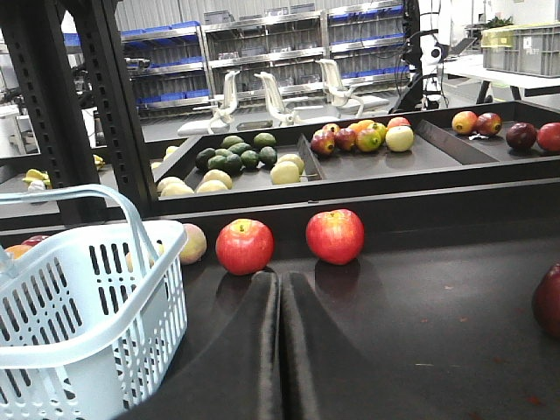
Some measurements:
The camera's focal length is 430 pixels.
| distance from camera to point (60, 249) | 0.588 m |
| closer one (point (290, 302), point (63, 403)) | point (290, 302) |
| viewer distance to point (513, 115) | 1.494 m |
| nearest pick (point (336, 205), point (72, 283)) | point (72, 283) |
